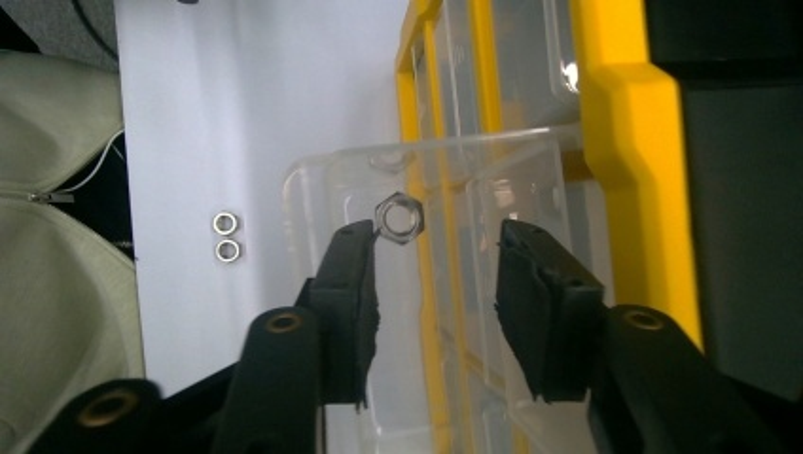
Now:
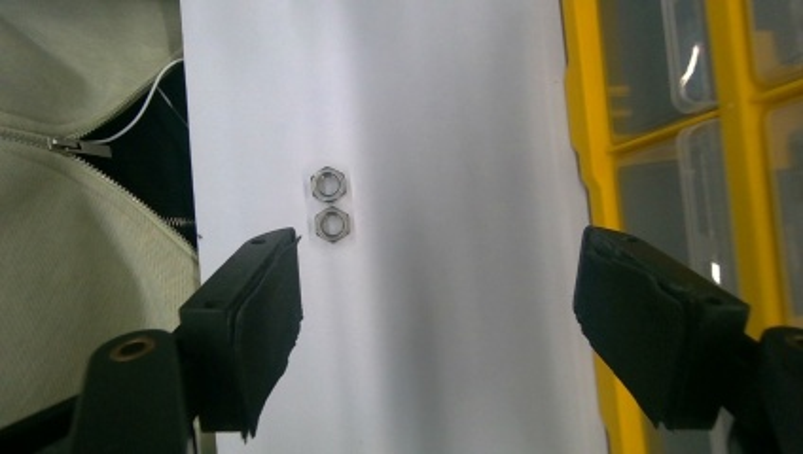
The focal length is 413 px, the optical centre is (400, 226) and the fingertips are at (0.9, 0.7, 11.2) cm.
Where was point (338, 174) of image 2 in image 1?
[232, 217]
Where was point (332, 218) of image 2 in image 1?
[228, 246]
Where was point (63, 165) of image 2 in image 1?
[39, 211]
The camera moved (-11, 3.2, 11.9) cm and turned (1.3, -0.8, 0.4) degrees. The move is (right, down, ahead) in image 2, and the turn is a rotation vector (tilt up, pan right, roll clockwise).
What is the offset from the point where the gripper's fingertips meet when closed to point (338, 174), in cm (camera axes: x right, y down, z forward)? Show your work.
In image 1: (232, 217)
Lens distortion: small
Without the rotation = (232, 217) rotated by (-1.3, 0.8, -0.4) degrees = (239, 228)
Parallax in x = 239 − 338 = -99 px
Pixels from centre = 239 − 400 = -161 px
Depth = (focal length × move right − pixels from centre × move ahead) / parallax = (413 × (-11) − (-161) × 11.9) / (-99) = (-4543 − (-1915.9)) / (-99) = -2627.1 / (-99) = 26.5 cm
Right of the camera = (x − centre x) × depth / focal length = (338 − 400) × 26.5 / 413 = -4.0 cm
Down from the camera = (y − centre y) × depth / focal length = (174 − 226) × 26.5 / 413 = -3.3 cm
Offset = (right, down, depth) − fingertips = (-4.0, -3.3, 26.5) − (0.9, 0.7, 11.2) = (-4.9, -4.0, 15.3) cm
Would the fingertips close on that exact spot? no
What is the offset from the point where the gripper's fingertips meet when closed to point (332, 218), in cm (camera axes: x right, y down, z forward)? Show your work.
In image 1: (228, 246)
Lens distortion: small
Without the rotation = (228, 246) rotated by (-1.3, 0.8, -0.4) degrees = (235, 256)
Parallax in x = 235 − 332 = -97 px
Pixels from centre = 235 − 400 = -165 px
Depth = (focal length × move right − pixels from centre × move ahead) / parallax = (413 × (-11) − (-165) × 11.9) / (-97) = (-4543 − (-1963.5)) / (-97) = -2579.5 / (-97) = 26.6 cm
Right of the camera = (x − centre x) × depth / focal length = (332 − 400) × 26.6 / 413 = -4.4 cm
Down from the camera = (y − centre y) × depth / focal length = (218 − 226) × 26.6 / 413 = -0.5 cm
Offset = (right, down, depth) − fingertips = (-4.4, -0.5, 26.6) − (0.9, 0.7, 11.2) = (-5.3, -1.2, 15.4) cm
Would the fingertips close on that exact spot? no
